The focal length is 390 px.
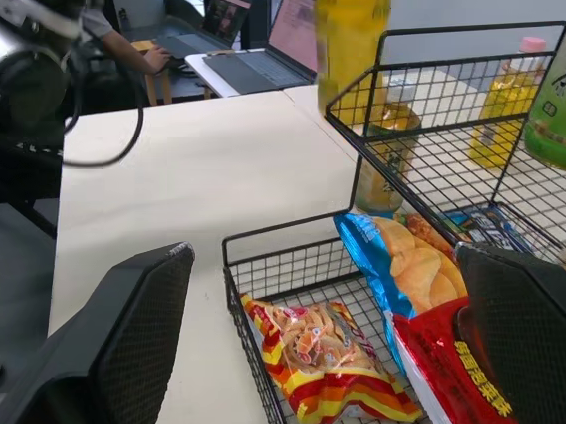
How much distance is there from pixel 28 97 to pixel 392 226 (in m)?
0.297

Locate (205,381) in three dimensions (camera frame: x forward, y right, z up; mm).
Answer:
(306, -61, -133)

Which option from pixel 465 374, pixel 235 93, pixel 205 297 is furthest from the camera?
pixel 235 93

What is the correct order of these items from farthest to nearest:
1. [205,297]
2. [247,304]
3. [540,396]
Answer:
[205,297], [247,304], [540,396]

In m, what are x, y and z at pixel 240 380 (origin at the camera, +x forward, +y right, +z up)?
(0.307, -0.033, -0.133)

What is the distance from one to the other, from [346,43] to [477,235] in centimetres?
18.6

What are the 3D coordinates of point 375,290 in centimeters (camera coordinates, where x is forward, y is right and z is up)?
(30.8, 7.4, -6.3)

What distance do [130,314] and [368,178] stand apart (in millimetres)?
387

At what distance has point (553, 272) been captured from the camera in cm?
7.2

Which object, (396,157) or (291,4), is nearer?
(396,157)

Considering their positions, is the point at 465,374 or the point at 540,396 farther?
the point at 465,374

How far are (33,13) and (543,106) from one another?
36.8 cm

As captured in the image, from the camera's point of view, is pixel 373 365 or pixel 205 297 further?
pixel 205 297

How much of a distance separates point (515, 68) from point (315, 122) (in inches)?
11.75

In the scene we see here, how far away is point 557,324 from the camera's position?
64 millimetres

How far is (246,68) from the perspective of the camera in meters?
1.239

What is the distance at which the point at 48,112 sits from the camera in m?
0.317

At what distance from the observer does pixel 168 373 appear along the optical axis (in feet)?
0.274

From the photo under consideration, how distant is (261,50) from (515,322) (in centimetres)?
143.9

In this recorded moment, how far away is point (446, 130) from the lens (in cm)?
31.2

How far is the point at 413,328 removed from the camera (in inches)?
9.82

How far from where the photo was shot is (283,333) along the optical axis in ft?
0.896

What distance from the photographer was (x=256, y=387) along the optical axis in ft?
0.989
